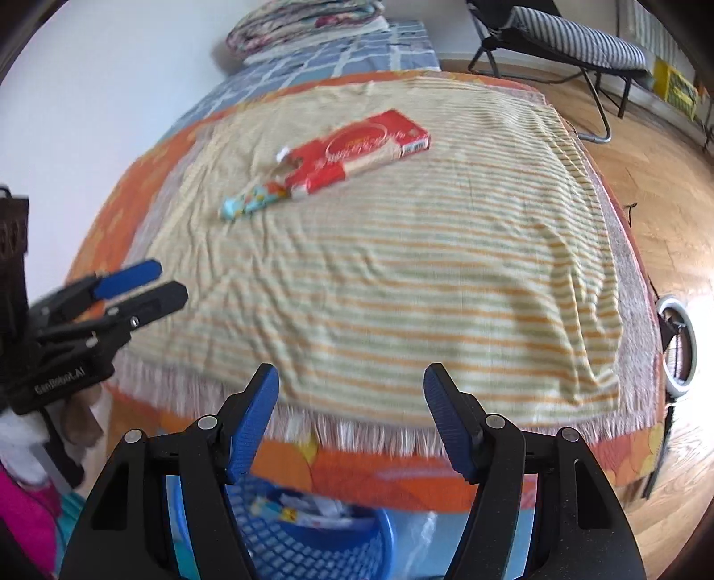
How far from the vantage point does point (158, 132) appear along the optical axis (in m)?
0.728

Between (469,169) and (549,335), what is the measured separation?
0.172 meters

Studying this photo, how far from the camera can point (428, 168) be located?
24.0 cm

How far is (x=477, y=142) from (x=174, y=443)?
0.339m

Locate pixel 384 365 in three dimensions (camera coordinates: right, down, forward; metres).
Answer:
(0.021, 0.045, 0.174)

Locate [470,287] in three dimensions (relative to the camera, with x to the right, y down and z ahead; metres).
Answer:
(0.083, -0.006, 0.180)

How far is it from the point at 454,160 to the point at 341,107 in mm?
205

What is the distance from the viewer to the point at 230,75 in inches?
37.95

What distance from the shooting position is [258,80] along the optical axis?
680mm

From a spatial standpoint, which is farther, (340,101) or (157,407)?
(340,101)

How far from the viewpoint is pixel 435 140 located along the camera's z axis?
0.256m

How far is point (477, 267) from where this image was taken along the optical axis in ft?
0.607

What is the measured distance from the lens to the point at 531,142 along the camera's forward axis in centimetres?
23.2

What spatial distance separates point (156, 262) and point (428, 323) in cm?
20.7

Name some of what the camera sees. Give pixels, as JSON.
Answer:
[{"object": "blue basket", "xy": [313, 542]}]

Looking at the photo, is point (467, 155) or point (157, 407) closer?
point (157, 407)

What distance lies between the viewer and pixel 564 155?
0.218m

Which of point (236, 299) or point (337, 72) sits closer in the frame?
point (236, 299)
